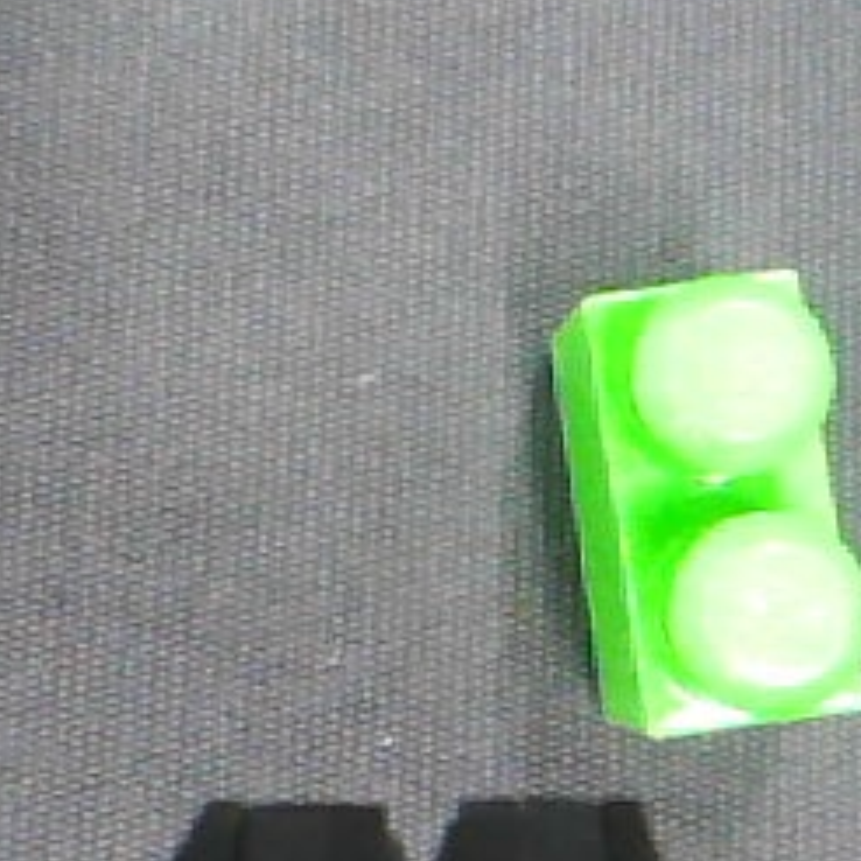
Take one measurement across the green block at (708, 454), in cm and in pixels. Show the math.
True size ~ 5.8 cm
Endpoints: (683, 285), (748, 721)
Size in pixels = sqrt((748 - 683)**2 + (721 - 285)**2) = 441 px
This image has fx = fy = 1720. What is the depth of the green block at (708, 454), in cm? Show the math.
Distance from the camera = focal length * true size / size in pixels = 1720 * 5.8 / 441 = 22.6 cm
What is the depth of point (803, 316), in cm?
22.7
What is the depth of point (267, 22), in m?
0.277
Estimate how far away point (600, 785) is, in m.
0.267
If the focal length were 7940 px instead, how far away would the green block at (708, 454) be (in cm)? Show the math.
Distance from the camera = focal length * true size / size in pixels = 7940 * 5.8 / 441 = 104.4 cm
